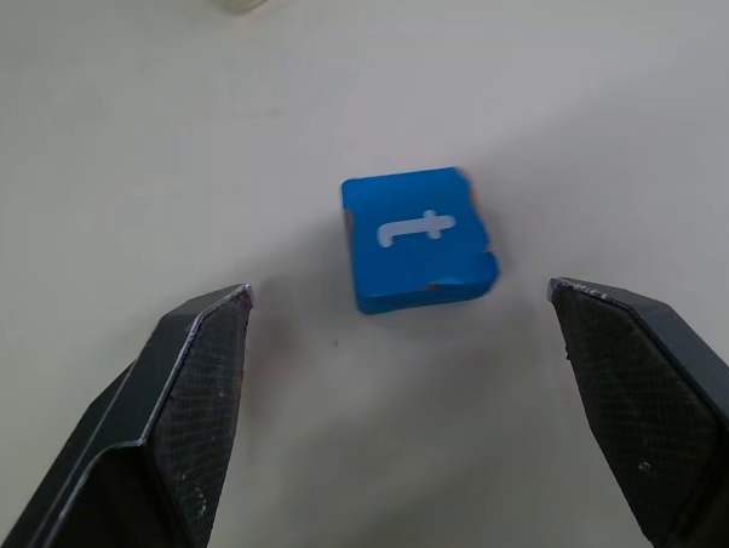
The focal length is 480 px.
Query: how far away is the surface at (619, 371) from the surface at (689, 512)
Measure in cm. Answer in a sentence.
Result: The 3D distance between the surface at (689, 512) and the surface at (619, 371) comes to 2.1 centimetres.
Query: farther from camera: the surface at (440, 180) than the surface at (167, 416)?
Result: yes
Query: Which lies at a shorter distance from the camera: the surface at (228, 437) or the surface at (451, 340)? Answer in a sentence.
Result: Between the surface at (228, 437) and the surface at (451, 340), the one closer to the camera is the surface at (228, 437).
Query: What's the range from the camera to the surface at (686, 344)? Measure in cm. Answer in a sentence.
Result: The distance between the lens and the surface at (686, 344) is 6.6 centimetres.
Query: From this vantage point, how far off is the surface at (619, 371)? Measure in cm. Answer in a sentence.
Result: From the lens, the surface at (619, 371) is about 7.5 centimetres away.
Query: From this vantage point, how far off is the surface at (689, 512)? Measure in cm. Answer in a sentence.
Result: The depth of the surface at (689, 512) is 6.2 centimetres.
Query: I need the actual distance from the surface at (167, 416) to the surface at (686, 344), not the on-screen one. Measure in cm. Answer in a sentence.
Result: The direct distance between the surface at (167, 416) and the surface at (686, 344) works out to 7.0 centimetres.
